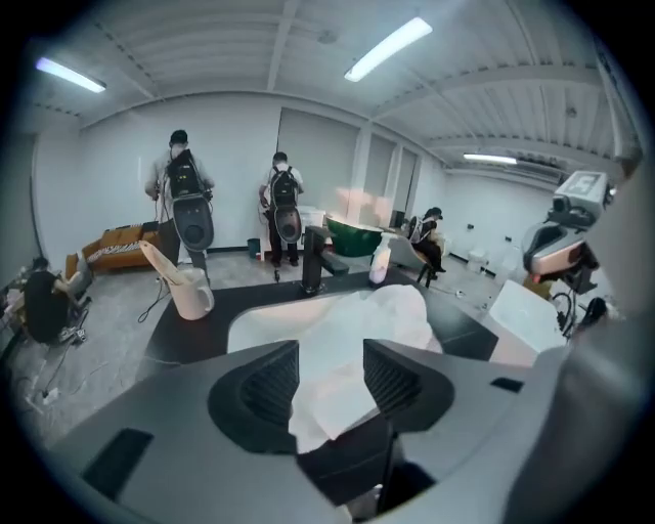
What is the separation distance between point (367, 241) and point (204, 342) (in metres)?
2.922

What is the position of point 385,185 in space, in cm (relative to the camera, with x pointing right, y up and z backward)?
(131.4, 191.8, -339.9)

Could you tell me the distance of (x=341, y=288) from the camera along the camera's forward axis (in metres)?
0.490

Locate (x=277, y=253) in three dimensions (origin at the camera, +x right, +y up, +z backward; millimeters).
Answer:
(-786, 168, -2208)

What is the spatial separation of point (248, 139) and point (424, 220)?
3157 mm

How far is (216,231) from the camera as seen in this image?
92.26 inches

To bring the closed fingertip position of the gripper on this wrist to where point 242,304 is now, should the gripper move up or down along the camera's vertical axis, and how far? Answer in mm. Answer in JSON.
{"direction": "down", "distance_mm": 50}

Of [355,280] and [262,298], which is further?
[355,280]

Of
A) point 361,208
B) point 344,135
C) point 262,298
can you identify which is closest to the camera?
point 262,298

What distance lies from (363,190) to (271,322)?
3513 millimetres

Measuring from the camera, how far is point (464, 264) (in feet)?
11.568

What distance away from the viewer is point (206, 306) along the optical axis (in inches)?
11.15

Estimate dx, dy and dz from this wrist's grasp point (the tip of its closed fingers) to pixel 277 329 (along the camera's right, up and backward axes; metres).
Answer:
(-0.140, -0.107, -0.247)

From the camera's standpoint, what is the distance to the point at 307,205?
2928 mm

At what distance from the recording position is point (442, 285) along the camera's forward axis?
2296 millimetres

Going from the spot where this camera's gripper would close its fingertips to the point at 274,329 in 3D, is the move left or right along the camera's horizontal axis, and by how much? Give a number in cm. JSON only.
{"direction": "left", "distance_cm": 14.7}

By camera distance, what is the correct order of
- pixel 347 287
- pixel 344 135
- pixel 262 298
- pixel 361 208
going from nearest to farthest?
pixel 262 298
pixel 347 287
pixel 344 135
pixel 361 208

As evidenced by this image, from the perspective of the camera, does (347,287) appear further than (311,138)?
No

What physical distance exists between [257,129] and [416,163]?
3.887 meters

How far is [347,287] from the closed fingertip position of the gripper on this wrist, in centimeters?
39.5

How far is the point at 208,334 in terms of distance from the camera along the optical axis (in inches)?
10.36

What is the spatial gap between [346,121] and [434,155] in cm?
259.3

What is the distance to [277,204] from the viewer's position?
5.886 feet

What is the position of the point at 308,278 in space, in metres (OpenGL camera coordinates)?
(-0.063, -0.040, -0.431)

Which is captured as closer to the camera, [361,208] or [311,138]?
[311,138]

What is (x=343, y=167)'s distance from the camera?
2.872m

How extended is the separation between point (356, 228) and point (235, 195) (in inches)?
85.81
